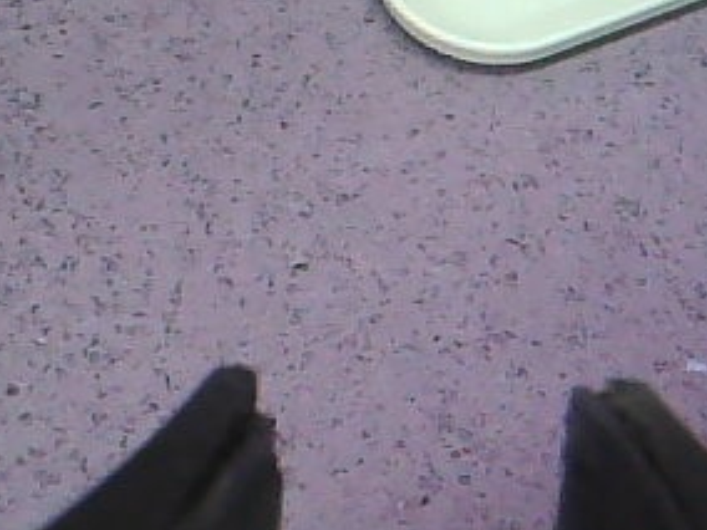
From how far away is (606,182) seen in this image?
32.3 centimetres

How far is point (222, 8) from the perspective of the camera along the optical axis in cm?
35.0

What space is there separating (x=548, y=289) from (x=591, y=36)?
0.266 ft

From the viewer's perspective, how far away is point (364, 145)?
32.8 centimetres

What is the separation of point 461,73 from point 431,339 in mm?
83

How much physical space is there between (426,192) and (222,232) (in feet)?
0.177

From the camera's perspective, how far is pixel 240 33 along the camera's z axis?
345 mm

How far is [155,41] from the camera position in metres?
0.344

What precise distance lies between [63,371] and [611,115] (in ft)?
0.520

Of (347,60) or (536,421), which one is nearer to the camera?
(536,421)

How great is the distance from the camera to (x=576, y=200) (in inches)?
12.61

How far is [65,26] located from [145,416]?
12.0 centimetres

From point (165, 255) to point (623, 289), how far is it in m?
0.116

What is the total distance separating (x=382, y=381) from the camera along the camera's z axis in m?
0.296

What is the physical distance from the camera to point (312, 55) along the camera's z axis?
0.342m

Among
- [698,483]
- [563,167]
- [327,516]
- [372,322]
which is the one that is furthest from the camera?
[563,167]

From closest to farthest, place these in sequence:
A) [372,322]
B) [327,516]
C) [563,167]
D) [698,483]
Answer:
[698,483] < [327,516] < [372,322] < [563,167]

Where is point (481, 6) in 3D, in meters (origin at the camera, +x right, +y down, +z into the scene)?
(0.037, -0.075, 0.348)

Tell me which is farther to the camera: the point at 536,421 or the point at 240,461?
the point at 536,421

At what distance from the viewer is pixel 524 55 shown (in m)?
0.337

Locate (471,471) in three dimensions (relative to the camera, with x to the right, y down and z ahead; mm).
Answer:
(28, 48, 286)

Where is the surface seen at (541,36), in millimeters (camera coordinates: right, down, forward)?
(53, -65, 338)

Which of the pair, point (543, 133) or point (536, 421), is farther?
point (543, 133)
